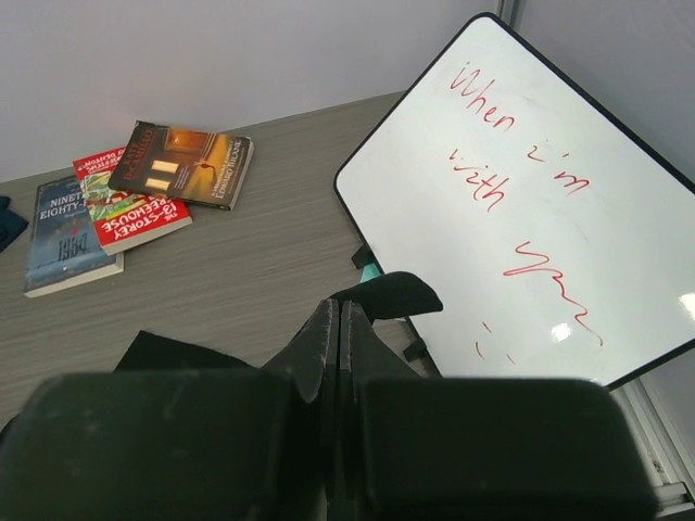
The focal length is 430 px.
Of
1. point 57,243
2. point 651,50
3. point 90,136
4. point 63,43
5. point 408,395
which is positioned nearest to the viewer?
point 408,395

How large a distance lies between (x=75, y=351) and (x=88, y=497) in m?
0.66

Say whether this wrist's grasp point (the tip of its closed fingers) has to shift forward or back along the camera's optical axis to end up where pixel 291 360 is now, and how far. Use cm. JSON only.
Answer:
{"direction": "back", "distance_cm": 5.9}

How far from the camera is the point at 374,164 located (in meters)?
0.58

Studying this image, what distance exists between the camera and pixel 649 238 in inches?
14.17

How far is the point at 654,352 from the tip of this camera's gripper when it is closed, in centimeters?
32.9

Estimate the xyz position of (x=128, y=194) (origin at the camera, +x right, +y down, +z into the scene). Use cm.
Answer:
(-34.1, -10.1, 65.4)

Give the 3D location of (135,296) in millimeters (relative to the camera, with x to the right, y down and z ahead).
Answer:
(-305, 52, 603)

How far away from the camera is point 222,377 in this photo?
1.36 inches

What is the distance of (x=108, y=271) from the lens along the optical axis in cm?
62.1

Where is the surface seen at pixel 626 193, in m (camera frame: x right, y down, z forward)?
(0.247, -0.059, 0.376)

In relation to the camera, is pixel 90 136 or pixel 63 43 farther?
pixel 90 136

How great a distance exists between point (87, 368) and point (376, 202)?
44.3 cm

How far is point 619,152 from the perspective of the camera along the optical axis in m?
0.38

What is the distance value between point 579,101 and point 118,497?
1.587 ft

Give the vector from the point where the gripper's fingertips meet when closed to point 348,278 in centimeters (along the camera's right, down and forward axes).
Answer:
(0.1, 0.7, 42.8)

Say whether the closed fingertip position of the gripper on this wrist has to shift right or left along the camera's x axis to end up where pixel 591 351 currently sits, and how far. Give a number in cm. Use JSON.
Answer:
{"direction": "right", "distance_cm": 22.0}

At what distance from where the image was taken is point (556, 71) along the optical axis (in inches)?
16.94

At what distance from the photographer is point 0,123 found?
0.65 meters

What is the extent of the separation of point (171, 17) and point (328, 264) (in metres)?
0.40

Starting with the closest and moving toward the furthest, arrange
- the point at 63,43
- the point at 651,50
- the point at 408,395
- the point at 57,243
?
the point at 408,395
the point at 651,50
the point at 63,43
the point at 57,243

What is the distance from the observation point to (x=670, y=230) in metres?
0.35

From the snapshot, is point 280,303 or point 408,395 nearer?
point 408,395

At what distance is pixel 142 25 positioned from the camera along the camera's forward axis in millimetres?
568

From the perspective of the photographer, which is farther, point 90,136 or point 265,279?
point 90,136

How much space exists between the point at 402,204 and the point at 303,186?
193 mm

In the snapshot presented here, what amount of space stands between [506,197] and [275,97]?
437 mm
